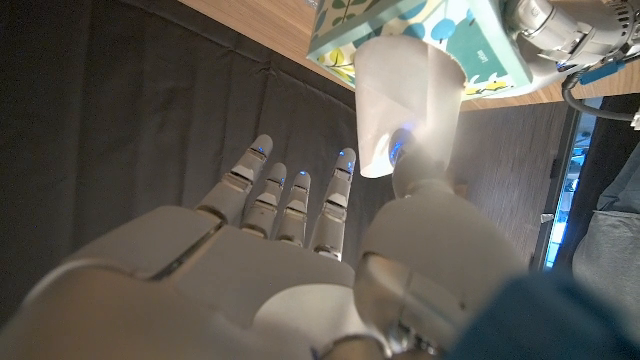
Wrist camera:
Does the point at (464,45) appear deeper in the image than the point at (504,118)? No
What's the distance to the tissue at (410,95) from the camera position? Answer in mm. Roughly 110mm
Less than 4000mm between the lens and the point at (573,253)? Yes
